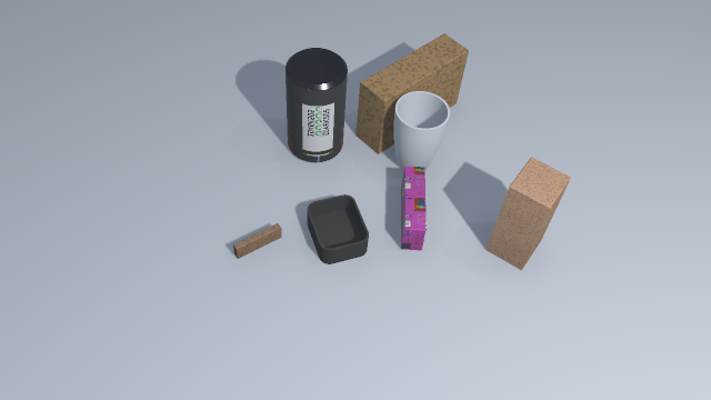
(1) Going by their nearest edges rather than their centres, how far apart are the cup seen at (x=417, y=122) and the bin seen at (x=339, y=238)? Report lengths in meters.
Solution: ~0.080 meters
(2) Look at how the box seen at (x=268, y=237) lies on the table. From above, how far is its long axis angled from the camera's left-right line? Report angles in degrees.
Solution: ~34°
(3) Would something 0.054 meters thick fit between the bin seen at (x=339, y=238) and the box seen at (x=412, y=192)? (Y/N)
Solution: N
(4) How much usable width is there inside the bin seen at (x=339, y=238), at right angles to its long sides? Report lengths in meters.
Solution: ~0.049 meters
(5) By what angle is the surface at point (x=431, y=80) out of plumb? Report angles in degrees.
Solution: ~1°
